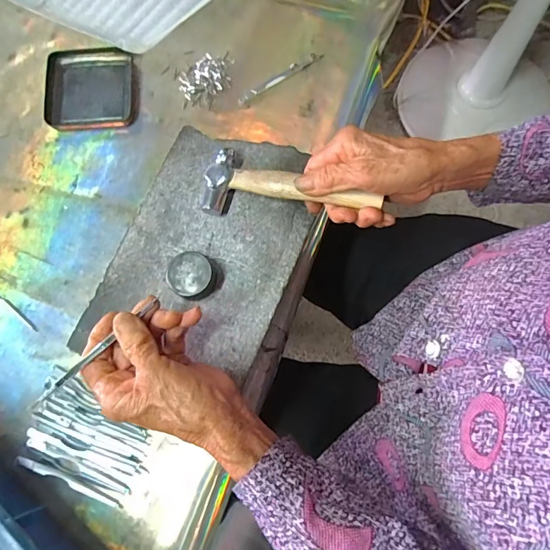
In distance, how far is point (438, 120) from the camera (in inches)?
40.52

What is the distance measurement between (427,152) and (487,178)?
0.191 ft

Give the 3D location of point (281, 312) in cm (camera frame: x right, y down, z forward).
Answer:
(0.7, 3.7, 40.7)

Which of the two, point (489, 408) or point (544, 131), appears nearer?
point (489, 408)

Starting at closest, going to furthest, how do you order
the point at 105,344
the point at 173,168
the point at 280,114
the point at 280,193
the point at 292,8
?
the point at 105,344
the point at 280,193
the point at 173,168
the point at 280,114
the point at 292,8

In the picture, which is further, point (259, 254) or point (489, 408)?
point (259, 254)

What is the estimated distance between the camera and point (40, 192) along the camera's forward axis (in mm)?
460

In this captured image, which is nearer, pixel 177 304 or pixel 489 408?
pixel 489 408

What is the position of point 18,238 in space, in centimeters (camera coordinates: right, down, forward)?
(-27.6, -3.9, 44.2)

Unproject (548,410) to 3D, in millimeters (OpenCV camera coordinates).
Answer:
(135, 66, 202)

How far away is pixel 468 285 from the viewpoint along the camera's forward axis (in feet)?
0.99

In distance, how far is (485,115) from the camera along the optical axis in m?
1.01

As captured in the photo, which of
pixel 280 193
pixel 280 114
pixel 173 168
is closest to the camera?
pixel 280 193

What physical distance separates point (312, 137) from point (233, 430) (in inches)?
12.66

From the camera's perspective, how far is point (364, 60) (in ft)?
1.57

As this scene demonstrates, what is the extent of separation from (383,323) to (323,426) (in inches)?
7.25

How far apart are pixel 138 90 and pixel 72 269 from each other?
0.23 meters

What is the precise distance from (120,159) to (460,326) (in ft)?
1.27

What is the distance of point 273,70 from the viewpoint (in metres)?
0.48

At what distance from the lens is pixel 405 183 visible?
0.981ft

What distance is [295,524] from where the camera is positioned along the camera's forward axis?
24.3cm

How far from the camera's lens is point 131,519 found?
1.200 feet

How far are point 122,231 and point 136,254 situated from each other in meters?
0.09
